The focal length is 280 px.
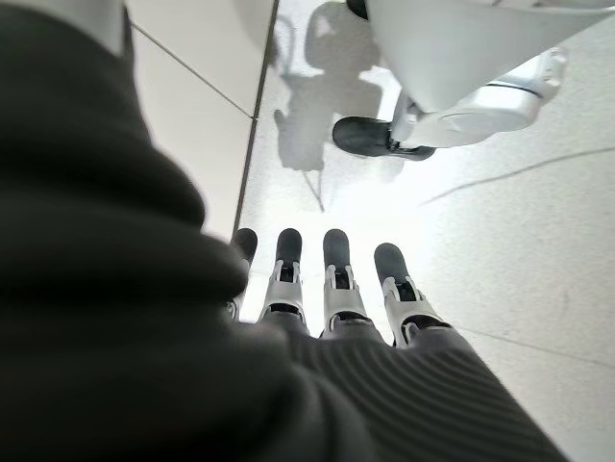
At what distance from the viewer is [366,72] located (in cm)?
51.0

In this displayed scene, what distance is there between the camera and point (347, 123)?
0.492m

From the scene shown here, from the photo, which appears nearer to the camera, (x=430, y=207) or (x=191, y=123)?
(x=191, y=123)

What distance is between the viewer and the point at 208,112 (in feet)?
1.189

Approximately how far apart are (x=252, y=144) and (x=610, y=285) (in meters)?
0.658

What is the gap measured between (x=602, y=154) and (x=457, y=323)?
36.0 cm

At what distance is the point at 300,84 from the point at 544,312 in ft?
1.923

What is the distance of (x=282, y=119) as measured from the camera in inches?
21.12

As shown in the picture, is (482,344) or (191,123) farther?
(482,344)

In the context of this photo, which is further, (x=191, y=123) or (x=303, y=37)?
(x=303, y=37)

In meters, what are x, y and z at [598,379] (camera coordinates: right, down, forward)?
(0.547, 0.255, 0.476)

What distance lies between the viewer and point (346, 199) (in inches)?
21.21

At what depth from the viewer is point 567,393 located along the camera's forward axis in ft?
1.601

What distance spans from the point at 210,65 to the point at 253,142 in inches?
7.98

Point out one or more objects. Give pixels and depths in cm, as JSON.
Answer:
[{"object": "floor", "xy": [500, 242], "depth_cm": 49.5}]

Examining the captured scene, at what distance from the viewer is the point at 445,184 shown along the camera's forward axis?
0.507 metres

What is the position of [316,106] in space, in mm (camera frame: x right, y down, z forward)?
(60, -234, 527)

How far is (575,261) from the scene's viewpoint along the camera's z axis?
0.468 meters
